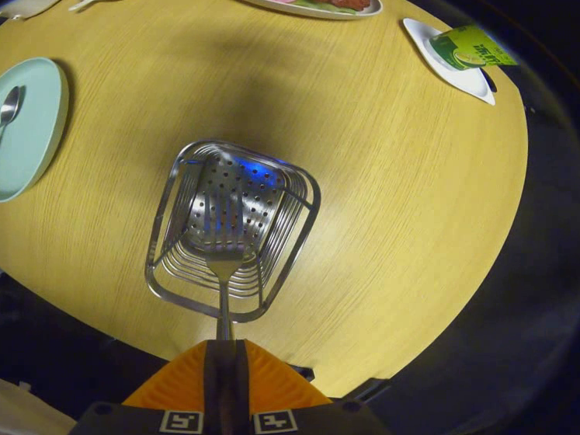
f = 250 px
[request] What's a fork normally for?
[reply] It's for spearing or lifting food when eating or serving.
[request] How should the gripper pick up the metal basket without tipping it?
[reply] Grip it firmly by the rim and lift slowly, keeping it level.
[request] depth from camera for the pale green plate @ (32, 141)
[reply] 157 mm
[request] I'd like the distance from the camera to pixel (287, 200).
[reply] 211 mm
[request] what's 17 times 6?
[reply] 102
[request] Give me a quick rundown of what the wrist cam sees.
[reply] A light wood-look table has a metal wire basket with a perforated base near the middle, and a fork extends over it from the gripper. A pale green dish with a utensil sits at the left edge, and a white dish with a green and yellow item is at the upper right. Part of another plate with food shows at the top, and the area beyond the table is dark.
[request] Of the round wooden table @ (394, 211) and pixel (427, 310), which is a longer way from the camera?
[reply] Pixel (427, 310)
